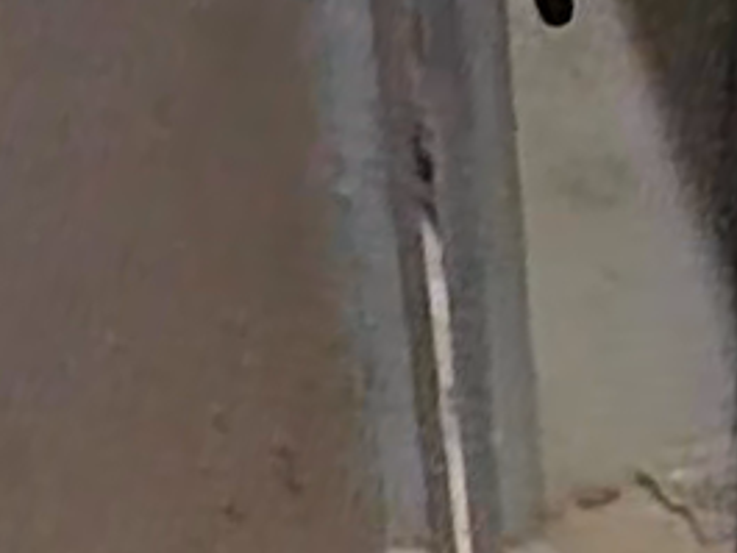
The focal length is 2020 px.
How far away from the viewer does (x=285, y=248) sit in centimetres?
70.3

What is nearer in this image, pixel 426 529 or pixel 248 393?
pixel 248 393

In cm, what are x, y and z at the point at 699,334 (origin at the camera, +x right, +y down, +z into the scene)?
(13.9, 2.5, 86.5)

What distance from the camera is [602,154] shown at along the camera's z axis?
84.1 cm

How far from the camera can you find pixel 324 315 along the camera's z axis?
749 millimetres

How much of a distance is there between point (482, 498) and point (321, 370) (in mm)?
189

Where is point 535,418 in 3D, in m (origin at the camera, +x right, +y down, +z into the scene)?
(0.072, 0.062, 0.889)

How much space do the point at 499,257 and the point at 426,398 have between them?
0.07 metres

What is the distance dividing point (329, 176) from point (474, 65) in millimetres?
101

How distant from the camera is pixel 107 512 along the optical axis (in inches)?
21.93

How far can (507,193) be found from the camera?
85.5cm

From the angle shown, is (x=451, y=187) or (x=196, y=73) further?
(x=451, y=187)

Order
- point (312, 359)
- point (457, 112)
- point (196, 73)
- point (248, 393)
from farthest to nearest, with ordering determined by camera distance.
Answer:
point (457, 112) → point (312, 359) → point (248, 393) → point (196, 73)

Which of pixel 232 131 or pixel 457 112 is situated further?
pixel 457 112

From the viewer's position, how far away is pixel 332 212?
75.7 centimetres

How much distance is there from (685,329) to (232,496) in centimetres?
27.9

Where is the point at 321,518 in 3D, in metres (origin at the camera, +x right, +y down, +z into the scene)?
(-0.017, 0.089, 0.739)

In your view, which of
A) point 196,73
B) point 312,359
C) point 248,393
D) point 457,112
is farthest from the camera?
point 457,112

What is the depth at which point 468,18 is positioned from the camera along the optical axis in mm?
808

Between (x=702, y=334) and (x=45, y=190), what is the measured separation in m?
0.42

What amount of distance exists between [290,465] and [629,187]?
0.715ft

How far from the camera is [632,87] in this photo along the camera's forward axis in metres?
0.82

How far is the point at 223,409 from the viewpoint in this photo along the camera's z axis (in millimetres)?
644
